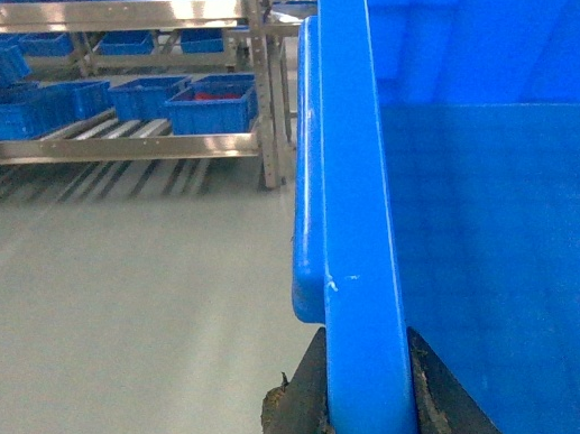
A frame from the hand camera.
Q1. Let me know how far beyond pixel x=506, y=151 pixel x=30, y=131 sits along the viewing direction. I need it in cm. Roughly is fine. Reply in plain English.
A1. Compared with pixel x=506, y=151, pixel x=30, y=131 is farther from the lens by 171 centimeters.

Q2. Tell me how much more distant pixel x=467, y=110 is than pixel x=569, y=354. I need it in cm. Roughly is fine. Reply in plain English.
A2. The distance from the camera to pixel x=467, y=110 exceeds that to pixel x=569, y=354 by 9 centimeters.

Q3. What is the depth value of pixel x=467, y=312, in cm? Roughly is fine. Reply in plain English.
A3. The distance from the camera to pixel x=467, y=312 comes out to 24 centimeters.

Q4. Range to pixel x=416, y=131, in cm? Roughly is fine. Reply in plain English.
A4. Relative to the camera, pixel x=416, y=131 sits at a depth of 30 centimeters.

Q5. Based on this photo, what's the distance between pixel x=467, y=110 and pixel x=467, y=312, in cm? Roughly is fine. Reply in plain English.
A5. The Euclidean distance from pixel x=467, y=110 to pixel x=467, y=312 measures 15 centimeters.

Q6. Can you tell how far pixel x=480, y=247 is from the camera, in cm? Roughly is fine. Reply in plain English.
A6. The camera sees pixel x=480, y=247 at a depth of 26 centimeters.

Q7. What is the direct line distance between pixel x=30, y=131 and pixel x=480, y=247, in cm? Roughly is fine. Reply in plain English.
A7. distance from pixel x=30, y=131 to pixel x=480, y=247 is roughly 214 centimeters

Q8. distance from pixel x=506, y=151 to pixel x=416, y=131, in cm? Roughly is fine. Reply in plain English.
A8. The actual distance between pixel x=506, y=151 and pixel x=416, y=131 is close to 6 centimeters.

